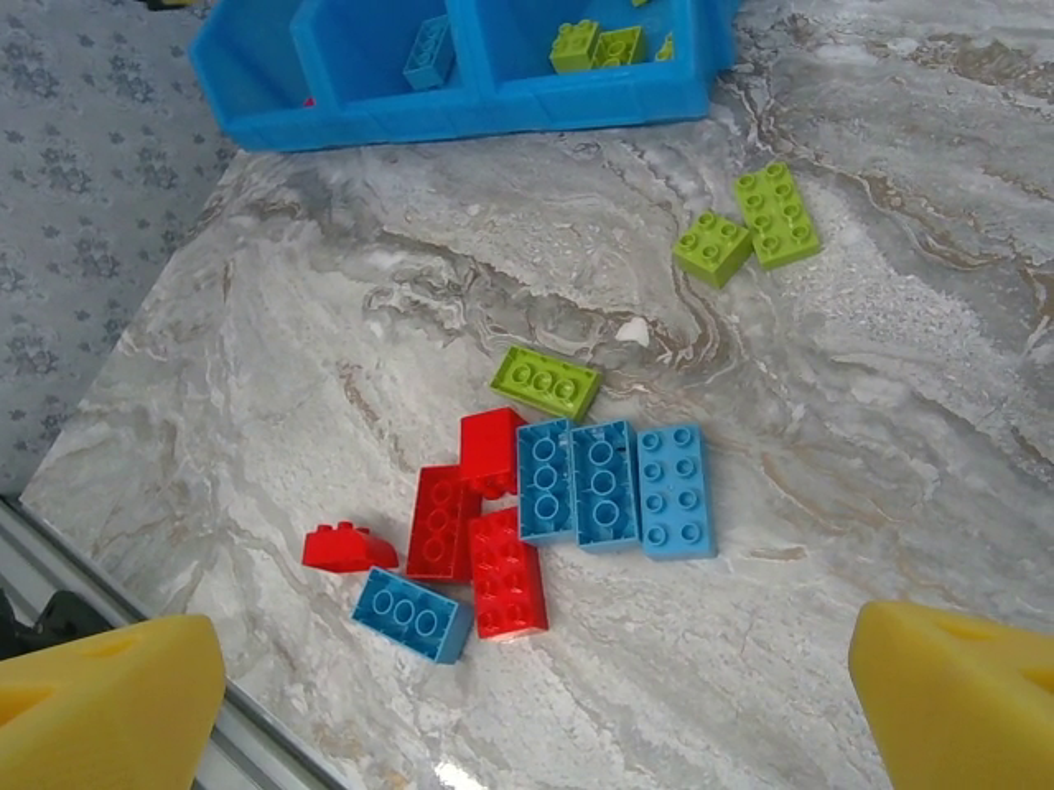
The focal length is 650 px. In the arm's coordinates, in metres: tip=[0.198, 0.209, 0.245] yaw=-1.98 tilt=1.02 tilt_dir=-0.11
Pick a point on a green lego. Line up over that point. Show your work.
Green lego: pixel (547, 379)
Where the gripper would land: (769, 709)
Gap right in the picture ≈ -0.092 m
Gap up in the picture ≈ 0.181 m
Picture right, in the arm's axes = (cos(yaw), sin(yaw)) = (cos(-1.98), sin(-1.98)) = (-0.398, -0.917)
Picture up, in the arm's axes = (-sin(yaw), cos(yaw)) = (0.917, -0.398)
Move = gap right × picture right + gap up × picture up = -0.092 × (-0.398, -0.917) + 0.181 × (0.917, -0.398) = (0.203, 0.012) m
Target = tip + move = (0.198, 0.209) + (0.203, 0.012) = (0.401, 0.221) m
Distance to move = √(0.203² + 0.012²) = 0.203 m
Lined up before moving (within 0.02 m)? 0.203 ≥ 0.02, so no
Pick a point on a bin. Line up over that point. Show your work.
Bin: pixel (496, 107)
Where the gripper would land: (769, 709)
Gap right in the picture ≈ -0.103 m
Gap up in the picture ≈ 0.381 m
Picture right, in the arm's axes = (cos(yaw), sin(yaw)) = (cos(-1.98), sin(-1.98)) = (-0.398, -0.917)
Picture up, in the arm's axes = (-sin(yaw), cos(yaw)) = (0.917, -0.398)
Move = gap right × picture right + gap up × picture up = -0.103 × (-0.398, -0.917) + 0.381 × (0.917, -0.398) = (0.390, -0.057) m
Target = tip + move = (0.198, 0.209) + (0.390, -0.057) = (0.588, 0.152) m
Distance to move = √(0.390² + (-0.057)²) = 0.394 m
Lined up before moving (within 0.02 m)? 0.394 ≥ 0.02, so no
